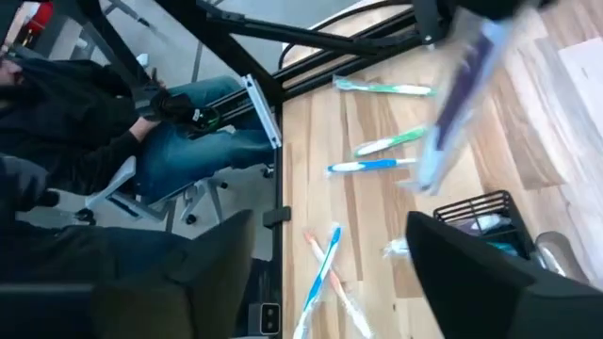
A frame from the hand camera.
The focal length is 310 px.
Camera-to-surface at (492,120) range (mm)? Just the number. 423
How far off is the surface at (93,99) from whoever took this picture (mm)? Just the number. 1198
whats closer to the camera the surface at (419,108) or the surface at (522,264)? surface at (522,264)
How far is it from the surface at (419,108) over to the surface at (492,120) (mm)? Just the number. 104
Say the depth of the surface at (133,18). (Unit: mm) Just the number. 3871
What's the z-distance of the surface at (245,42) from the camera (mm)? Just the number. 620
